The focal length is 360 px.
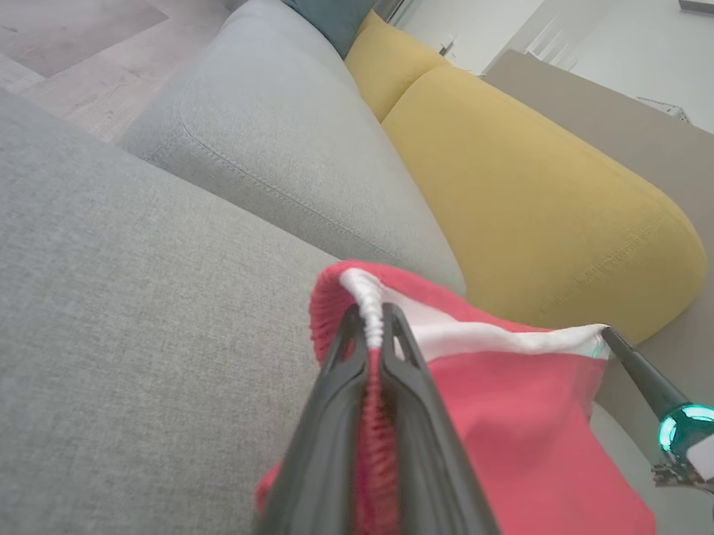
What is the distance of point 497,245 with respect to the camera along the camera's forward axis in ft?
2.321

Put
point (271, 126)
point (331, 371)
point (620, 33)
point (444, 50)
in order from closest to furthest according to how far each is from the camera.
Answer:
point (331, 371) < point (271, 126) < point (620, 33) < point (444, 50)

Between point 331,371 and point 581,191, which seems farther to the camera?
point 581,191

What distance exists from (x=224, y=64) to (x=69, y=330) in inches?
23.99

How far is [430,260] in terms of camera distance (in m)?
0.585

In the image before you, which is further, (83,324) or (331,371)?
(83,324)

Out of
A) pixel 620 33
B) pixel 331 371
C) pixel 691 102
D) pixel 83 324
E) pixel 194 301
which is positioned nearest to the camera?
pixel 331 371

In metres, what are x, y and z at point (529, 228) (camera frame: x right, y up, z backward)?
(0.322, 0.073, -0.670)

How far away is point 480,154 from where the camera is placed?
34.62 inches

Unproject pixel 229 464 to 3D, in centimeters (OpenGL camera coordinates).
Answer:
(-4.7, -7.3, -13.2)

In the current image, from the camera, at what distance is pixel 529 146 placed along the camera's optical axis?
78.0cm

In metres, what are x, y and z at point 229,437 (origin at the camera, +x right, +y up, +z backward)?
(-0.049, -0.066, -0.139)

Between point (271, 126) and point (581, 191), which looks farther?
point (581, 191)

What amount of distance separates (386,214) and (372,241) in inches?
2.74

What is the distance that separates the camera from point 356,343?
0.288 ft

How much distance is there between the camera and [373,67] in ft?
5.868

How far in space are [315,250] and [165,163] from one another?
0.661 ft

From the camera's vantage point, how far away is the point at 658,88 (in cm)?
121.8

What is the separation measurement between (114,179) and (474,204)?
2.387 feet

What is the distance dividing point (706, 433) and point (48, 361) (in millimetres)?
354

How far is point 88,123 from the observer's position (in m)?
0.845

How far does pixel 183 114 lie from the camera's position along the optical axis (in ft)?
1.392

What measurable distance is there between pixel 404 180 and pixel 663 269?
500mm
